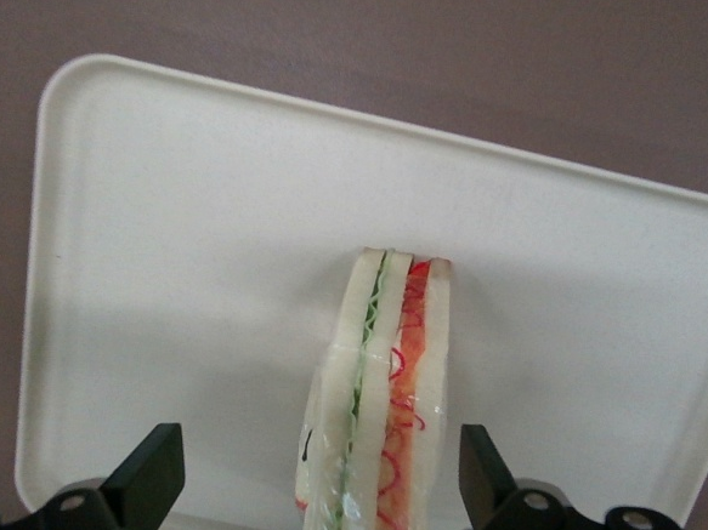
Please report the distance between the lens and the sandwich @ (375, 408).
Somewhere near 165 mm.
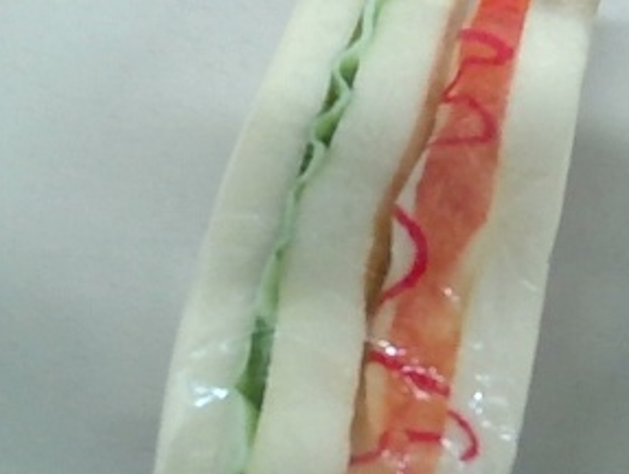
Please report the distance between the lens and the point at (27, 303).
Somewhere near 230 mm.
